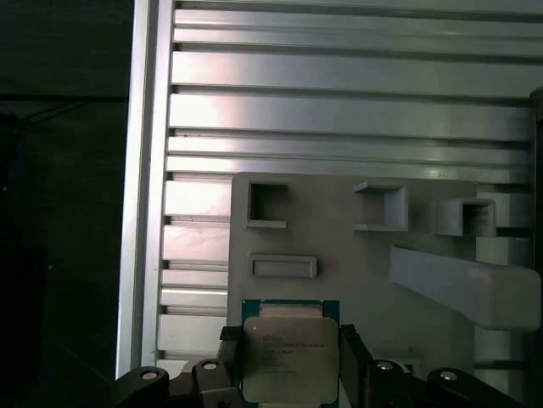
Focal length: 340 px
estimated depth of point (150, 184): 0.304 m
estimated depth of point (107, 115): 1.164 m
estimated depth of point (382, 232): 0.296 m
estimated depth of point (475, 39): 0.310 m
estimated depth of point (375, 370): 0.110 m
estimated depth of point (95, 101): 1.094 m
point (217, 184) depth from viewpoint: 0.304 m
